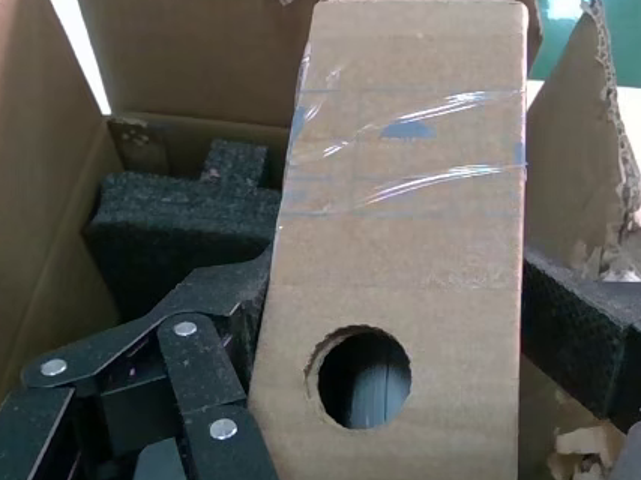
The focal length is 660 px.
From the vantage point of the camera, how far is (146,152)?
0.496 metres

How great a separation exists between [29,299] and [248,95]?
185 mm

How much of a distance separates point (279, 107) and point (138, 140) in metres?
0.114

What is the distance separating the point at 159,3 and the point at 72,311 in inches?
8.16

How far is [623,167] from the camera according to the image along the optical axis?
0.911ft

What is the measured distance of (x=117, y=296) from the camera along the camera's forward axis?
1.675 ft

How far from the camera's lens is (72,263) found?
0.437 meters

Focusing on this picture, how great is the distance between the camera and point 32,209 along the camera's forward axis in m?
0.376

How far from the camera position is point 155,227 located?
1.417ft

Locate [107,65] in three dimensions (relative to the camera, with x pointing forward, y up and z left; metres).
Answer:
(0.431, 0.114, 0.138)

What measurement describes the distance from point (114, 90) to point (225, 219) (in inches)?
4.68

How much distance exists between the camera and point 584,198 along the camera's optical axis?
312mm

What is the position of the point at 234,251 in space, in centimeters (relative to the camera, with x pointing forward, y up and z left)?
(44.3, -0.7, 5.7)

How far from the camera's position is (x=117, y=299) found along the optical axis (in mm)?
517

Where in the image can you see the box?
[400, 266]
